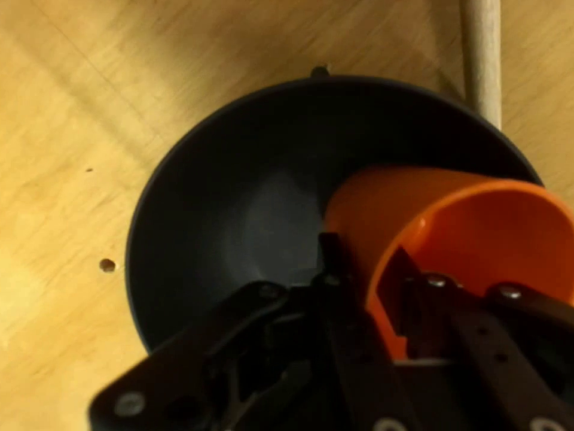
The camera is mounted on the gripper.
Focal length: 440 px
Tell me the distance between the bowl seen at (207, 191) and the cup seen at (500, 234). 12.9 centimeters
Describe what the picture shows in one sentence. A black robotic gripper holds an orange cup in a black bowl on a wooden surface, with a wooden rod nearby.
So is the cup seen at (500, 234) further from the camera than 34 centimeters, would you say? No
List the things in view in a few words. Orange cup, black bowl, black gripper, wooden rod, wooden surface
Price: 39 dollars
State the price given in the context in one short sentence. The price is 39 dollars.
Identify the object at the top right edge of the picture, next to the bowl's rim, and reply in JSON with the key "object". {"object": "wooden rod"}
